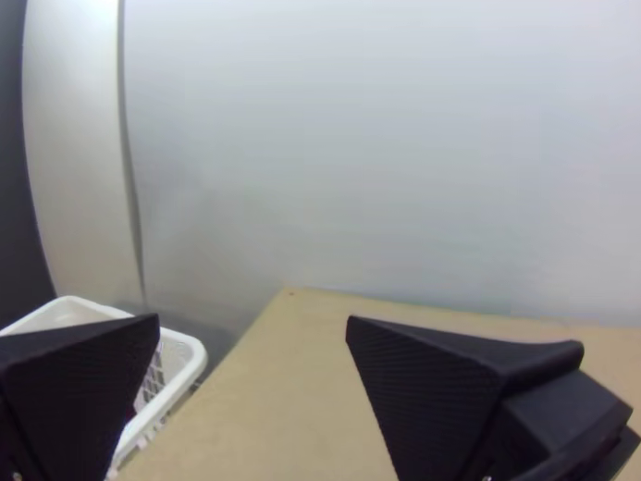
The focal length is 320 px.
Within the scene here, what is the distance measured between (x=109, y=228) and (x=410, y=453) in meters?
0.870

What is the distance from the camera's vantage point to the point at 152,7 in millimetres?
484

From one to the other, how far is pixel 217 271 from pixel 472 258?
1.695ft

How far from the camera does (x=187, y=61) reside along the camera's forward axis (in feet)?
1.694

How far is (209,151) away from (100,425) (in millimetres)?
586

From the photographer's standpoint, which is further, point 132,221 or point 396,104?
point 132,221

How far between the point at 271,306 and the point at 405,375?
0.492 meters

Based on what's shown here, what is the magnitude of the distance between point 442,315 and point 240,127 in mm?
499

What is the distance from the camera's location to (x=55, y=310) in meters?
0.467

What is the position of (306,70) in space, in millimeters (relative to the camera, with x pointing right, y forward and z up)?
(-12, 491, 288)

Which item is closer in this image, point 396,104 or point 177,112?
point 396,104

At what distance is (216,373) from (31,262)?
1006 millimetres

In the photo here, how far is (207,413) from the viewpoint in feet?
1.031

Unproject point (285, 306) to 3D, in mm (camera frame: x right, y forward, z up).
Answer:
(-60, 553, -117)

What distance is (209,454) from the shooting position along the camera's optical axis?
26.1 centimetres

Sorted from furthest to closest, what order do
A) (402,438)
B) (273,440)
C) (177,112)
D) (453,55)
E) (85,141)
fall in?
(85,141) → (177,112) → (453,55) → (273,440) → (402,438)

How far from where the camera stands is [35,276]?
0.826 metres

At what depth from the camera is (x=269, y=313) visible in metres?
0.530

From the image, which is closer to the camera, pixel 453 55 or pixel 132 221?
pixel 453 55

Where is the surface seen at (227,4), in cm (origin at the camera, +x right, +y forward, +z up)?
(-14.8, 46.3, 45.0)

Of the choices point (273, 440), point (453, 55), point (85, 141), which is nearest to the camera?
point (273, 440)

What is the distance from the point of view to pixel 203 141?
56.9 centimetres

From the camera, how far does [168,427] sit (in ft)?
0.930
